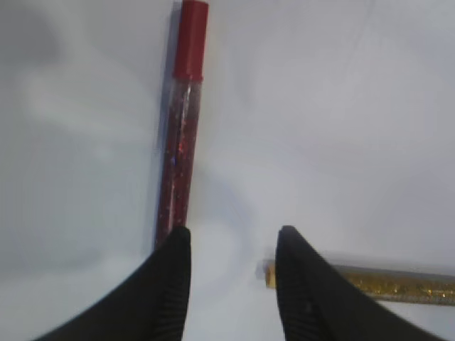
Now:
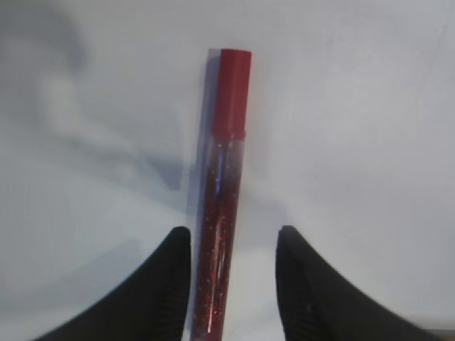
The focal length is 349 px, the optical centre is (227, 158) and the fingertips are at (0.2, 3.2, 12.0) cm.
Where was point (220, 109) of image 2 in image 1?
[180, 53]
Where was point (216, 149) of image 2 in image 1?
[177, 90]
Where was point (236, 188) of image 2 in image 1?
[194, 126]
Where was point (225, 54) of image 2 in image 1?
[185, 5]
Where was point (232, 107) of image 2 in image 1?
[191, 51]
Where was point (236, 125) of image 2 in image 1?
[194, 67]
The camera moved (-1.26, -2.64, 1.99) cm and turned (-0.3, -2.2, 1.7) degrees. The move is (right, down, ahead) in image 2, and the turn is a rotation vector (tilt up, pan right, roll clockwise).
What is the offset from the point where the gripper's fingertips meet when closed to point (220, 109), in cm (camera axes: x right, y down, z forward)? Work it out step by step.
In image 1: (180, 53)
Lens distortion: small
Corrected for the turn = (180, 53) rotated by (0.3, 2.2, -1.7) degrees = (190, 53)
Shift in y = 53 - 109 = -56 px
Pixels from centre = 53 - 158 = -105 px
Depth = (focal length × move down - pixels from centre × move ahead) / shift = (349 × (-2.64) - (-105) × 1.99) / (-56) = (-921.36 - (-208.95)) / (-56) = -712.41 / (-56) = 12.7 cm
Right of the camera = (x - centre x) × depth / focal length = (220 - 227) × 12.7 / 349 = -0.3 cm
Down from the camera = (y - centre y) × depth / focal length = (109 - 158) × 12.7 / 349 = -1.8 cm
Offset = (right, down, depth) - fingertips = (-0.3, -1.8, 12.7) - (0.2, 3.2, 12.0) = (-0.5, -5.0, 0.7) cm
Between the fingers? no
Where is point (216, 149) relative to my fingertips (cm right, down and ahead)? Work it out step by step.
In image 1: (177, 90)
Lens distortion: small
Corrected for the turn = (177, 90) rotated by (0.3, 2.2, -1.7) degrees = (189, 90)
Shift in y = 90 - 149 = -59 px
Pixels from centre = 90 - 158 = -68 px
Depth = (focal length × move down - pixels from centre × move ahead) / shift = (349 × (-2.64) - (-68) × 1.99) / (-59) = (-921.36 - (-135.32)) / (-59) = -786.04 / (-59) = 13.3 cm
Right of the camera = (x - centre x) × depth / focal length = (216 - 227) × 13.3 / 349 = -0.4 cm
Down from the camera = (y - centre y) × depth / focal length = (149 - 158) × 13.3 / 349 = -0.3 cm
Offset = (right, down, depth) - fingertips = (-0.4, -0.3, 13.3) - (0.2, 3.2, 12.0) = (-0.6, -3.5, 1.3) cm
Between the fingers? no
